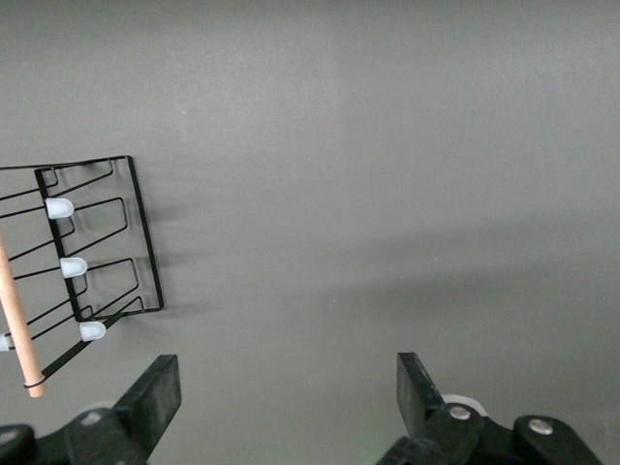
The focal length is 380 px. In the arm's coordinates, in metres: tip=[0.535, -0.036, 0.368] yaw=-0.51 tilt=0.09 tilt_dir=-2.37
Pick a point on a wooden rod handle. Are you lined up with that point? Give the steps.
Wooden rod handle: pixel (10, 297)
Where the gripper would land: (312, 234)
Gap right in the picture: about -0.298 m
Gap up in the picture: about -0.030 m
Picture right, in the arm's axes = (cos(yaw), sin(yaw)) = (cos(-0.51), sin(-0.51)) = (0.873, -0.488)
Picture up, in the arm's axes = (-sin(yaw), cos(yaw)) = (0.488, 0.873)
Move = gap right * picture right + gap up * picture up = -0.298 * (0.873, -0.488) + (-0.030) * (0.488, 0.873) = (-0.275, 0.119) m
Target = tip + move = (0.535, -0.036) + (-0.275, 0.119) = (0.260, 0.083) m
Length of the move = sqrt((-0.275)^2 + 0.119^2) = 0.300 m
Lined up (within 0.02 m)? 0.300 >= 0.02, so no
